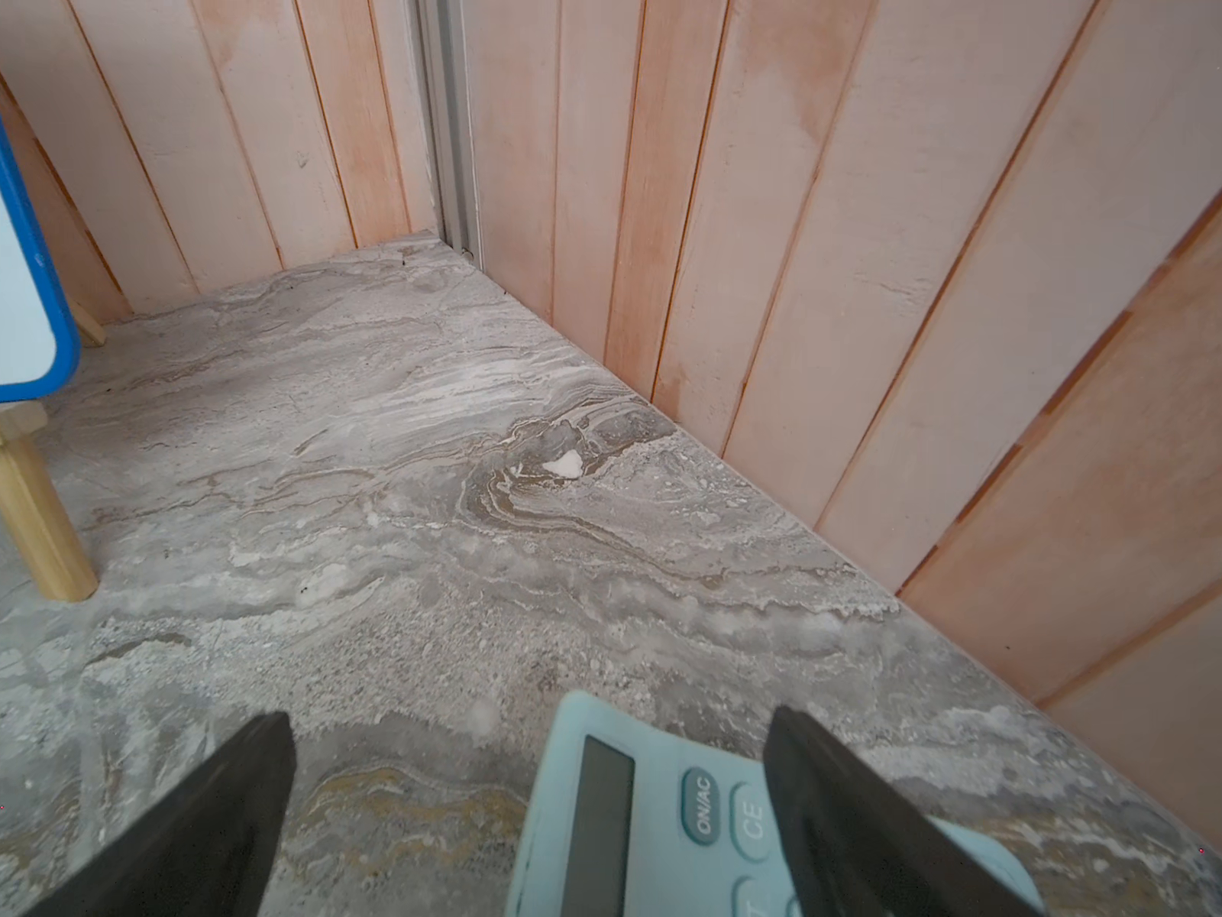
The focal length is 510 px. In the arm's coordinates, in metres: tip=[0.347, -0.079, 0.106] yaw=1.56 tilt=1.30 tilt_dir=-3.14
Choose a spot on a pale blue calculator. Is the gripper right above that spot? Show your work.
Pale blue calculator: pixel (623, 826)
Where the gripper would land: (549, 833)
Gap right in the picture ≈ 0.019 m
Gap up in the picture ≈ 0.003 m
Picture right, in the arm's axes = (cos(yaw), sin(yaw)) = (cos(1.56), sin(1.56)) = (0.011, 1.000)
Picture up, in the arm's axes = (-sin(yaw), cos(yaw)) = (-1.000, 0.011)
Move = gap right * picture right + gap up * picture up = 0.019 * (0.011, 1.000) + 0.003 * (-1.000, 0.011) = (-0.003, 0.019) m
New position = tip + move = (0.347, -0.079) + (-0.003, 0.019) = (0.344, -0.060) m
Distance to move = sqrt((-0.003)^2 + 0.019^2) = 0.019 m
Lined up (within 0.02 m)? 0.019 < 0.02, so yes
